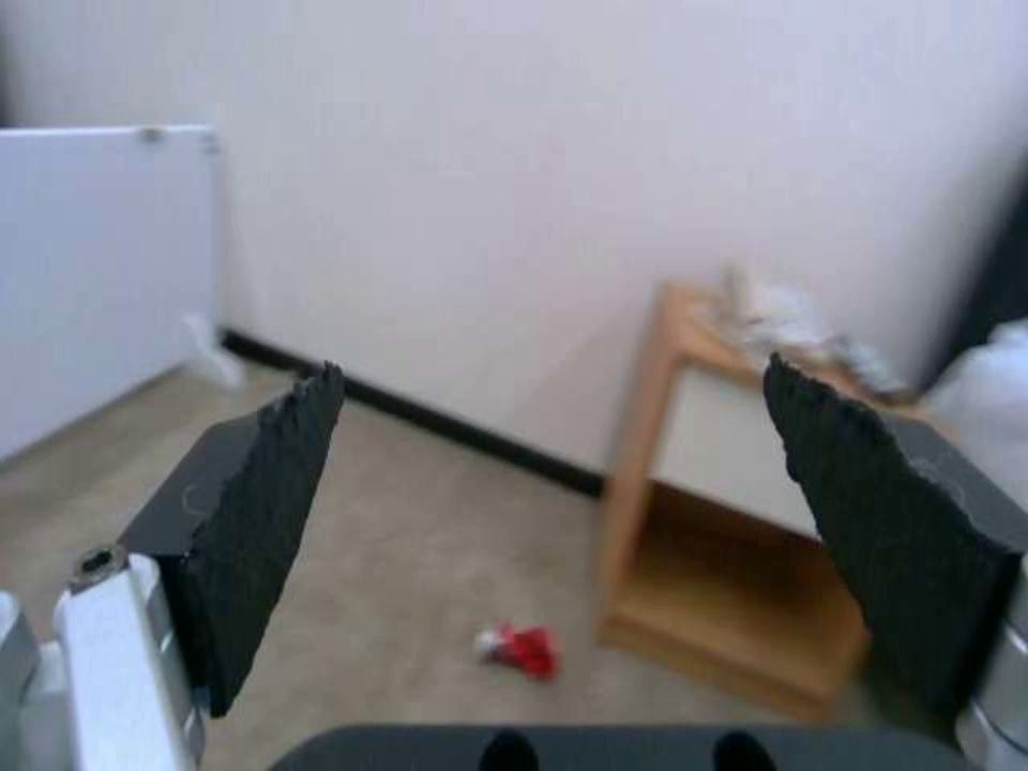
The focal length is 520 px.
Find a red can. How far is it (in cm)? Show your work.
Location: (523, 650)
Opposite edges: (475, 649), (557, 654)
Size in pixels = √((557 − 475)² + (654 − 649)²) = 82 px
Real size ≈ 13.5 cm
Depth = focal length × real size / size in pixels = 520 × 13.5 / 82 = 85.6 cm
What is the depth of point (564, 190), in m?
1.041
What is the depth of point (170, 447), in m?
1.007
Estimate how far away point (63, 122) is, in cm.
122.1
